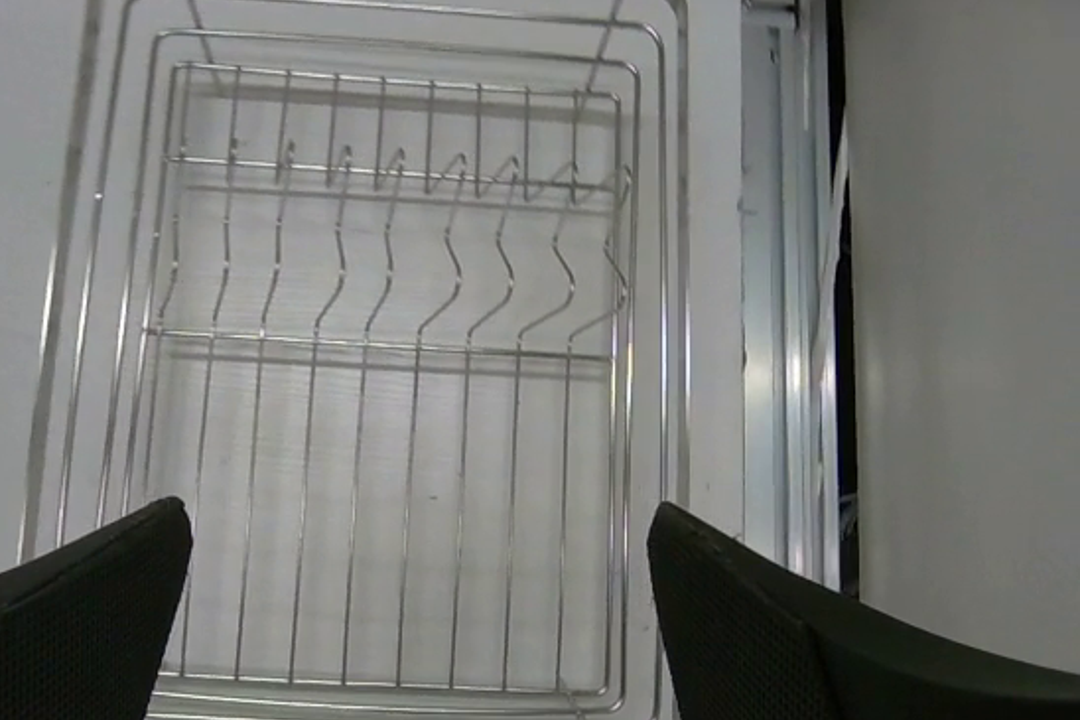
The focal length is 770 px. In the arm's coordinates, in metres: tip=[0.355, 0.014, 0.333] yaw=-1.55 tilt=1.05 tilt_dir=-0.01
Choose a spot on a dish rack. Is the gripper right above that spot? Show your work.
Dish rack: pixel (367, 283)
Going straight down, the gripper lands at: (419, 548)
Gap right in the image ≈ -0.034 m
Gap up in the image ≈ 0.163 m
Image right, in the arm's axes = (cos(yaw), sin(yaw)) = (cos(-1.55), sin(-1.55)) = (0.021, -1.000)
Image up, in the arm's axes = (-sin(yaw), cos(yaw)) = (1.000, 0.021)
Move = gap right × image right + gap up × image up = -0.034 × (0.021, -1.000) + 0.163 × (1.000, 0.021) = (0.162, 0.037) m
Target = tip + move = (0.355, 0.014) + (0.162, 0.037) = (0.517, 0.051) m
Distance to move = √(0.162² + 0.037²) = 0.166 m
Lined up (within 0.02 m)? 0.166 ≥ 0.02, so no
